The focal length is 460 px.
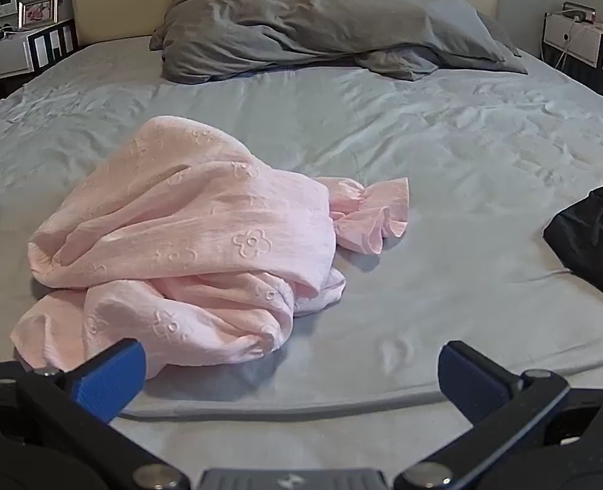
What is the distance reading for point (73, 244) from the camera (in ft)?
1.36

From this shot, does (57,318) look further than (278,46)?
No

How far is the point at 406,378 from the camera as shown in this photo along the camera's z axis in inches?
13.72

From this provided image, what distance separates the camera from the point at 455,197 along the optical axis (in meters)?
0.57

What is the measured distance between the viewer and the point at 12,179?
0.66 m

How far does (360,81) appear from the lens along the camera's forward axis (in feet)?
3.42

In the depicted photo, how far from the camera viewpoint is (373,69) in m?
1.12

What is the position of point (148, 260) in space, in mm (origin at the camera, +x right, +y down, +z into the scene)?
(-127, 13, 367)

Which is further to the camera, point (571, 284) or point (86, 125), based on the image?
point (86, 125)

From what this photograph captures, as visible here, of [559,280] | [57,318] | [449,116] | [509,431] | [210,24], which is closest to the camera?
[509,431]

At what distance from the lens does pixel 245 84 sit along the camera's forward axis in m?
1.05

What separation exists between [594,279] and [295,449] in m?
0.35

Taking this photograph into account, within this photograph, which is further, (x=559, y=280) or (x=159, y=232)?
(x=559, y=280)

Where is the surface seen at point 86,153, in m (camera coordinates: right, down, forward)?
(-0.374, -0.157, 0.728)

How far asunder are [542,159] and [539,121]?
0.20 m

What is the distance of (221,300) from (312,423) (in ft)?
0.39

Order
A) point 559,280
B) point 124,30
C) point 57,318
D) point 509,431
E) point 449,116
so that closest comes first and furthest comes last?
point 509,431 → point 57,318 → point 559,280 → point 449,116 → point 124,30

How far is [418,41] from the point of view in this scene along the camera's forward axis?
43.19 inches

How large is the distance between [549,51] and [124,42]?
1930 mm

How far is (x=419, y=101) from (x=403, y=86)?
0.391 feet

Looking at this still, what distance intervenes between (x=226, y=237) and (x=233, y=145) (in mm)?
116

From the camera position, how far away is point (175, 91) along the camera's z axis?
40.87 inches

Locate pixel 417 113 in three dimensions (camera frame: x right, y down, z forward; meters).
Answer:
(0.223, -0.250, 0.837)
